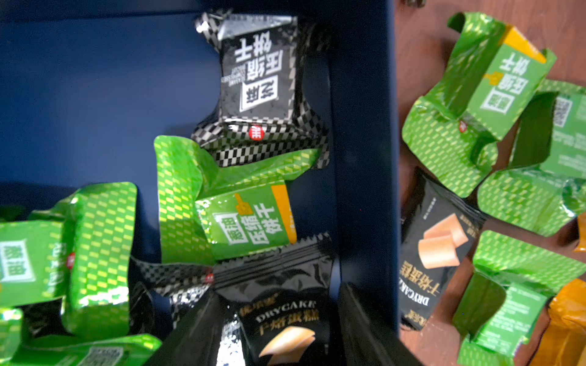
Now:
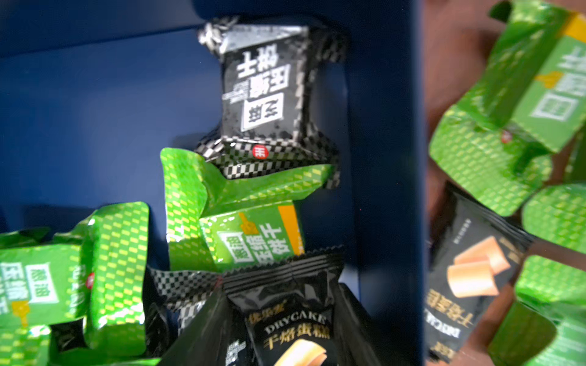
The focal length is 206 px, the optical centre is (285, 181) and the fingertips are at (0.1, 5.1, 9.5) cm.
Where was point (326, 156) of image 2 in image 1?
[317, 134]
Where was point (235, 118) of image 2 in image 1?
[233, 99]
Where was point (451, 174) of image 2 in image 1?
[420, 158]
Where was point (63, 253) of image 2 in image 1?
[43, 230]
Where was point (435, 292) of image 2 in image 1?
[408, 263]
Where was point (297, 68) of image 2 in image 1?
[289, 53]
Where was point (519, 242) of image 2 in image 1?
[475, 220]
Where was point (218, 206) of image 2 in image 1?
[213, 190]
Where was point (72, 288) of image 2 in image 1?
[51, 266]
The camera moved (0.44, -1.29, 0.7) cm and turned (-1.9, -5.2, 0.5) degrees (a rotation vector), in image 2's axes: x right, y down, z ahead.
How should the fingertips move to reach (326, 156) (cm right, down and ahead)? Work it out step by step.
Same point in image 1: (317, 134)
Lens distortion: small, but non-square pixels can throw off triangulation
Depth ≈ 8.9 cm
Right of the camera = (x - centre x) * depth / focal length = (326 - 285) * 8.9 / 206 = 1.8 cm
Down from the camera = (y - centre y) * depth / focal length = (156 - 181) * 8.9 / 206 = -1.1 cm
From the fingertips = (right, down, depth) - fingertips = (1.8, -1.1, 8.9) - (0.1, 5.1, 9.5) = (1.7, -6.2, -0.6) cm
Is that point where the fingertips would close? no
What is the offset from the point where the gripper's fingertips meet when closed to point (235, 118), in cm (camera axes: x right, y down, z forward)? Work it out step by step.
Same point in image 1: (233, 99)
Lens distortion: small
Corrected for the turn = (233, 99) rotated by (1.9, 5.2, -0.5) degrees = (251, 93)
Disparity in y = 93 - 118 = -25 px
Pixels from centre = 93 - 181 = -88 px
Depth = (focal length * move down - pixels from centre * move ahead) / disparity = (206 * (-1.29) - (-88) * 0.7) / (-25) = (-265.74 - (-61.6)) / (-25) = -204.14 / (-25) = 8.2 cm
Right of the camera ≈ -2.0 cm
Down from the camera ≈ -2.3 cm
From the fingertips = (right, down, depth) - fingertips = (-2.0, -2.3, 8.2) - (0.1, 5.1, 9.5) = (-2.1, -7.4, -1.3) cm
Is that point where the fingertips would close? no
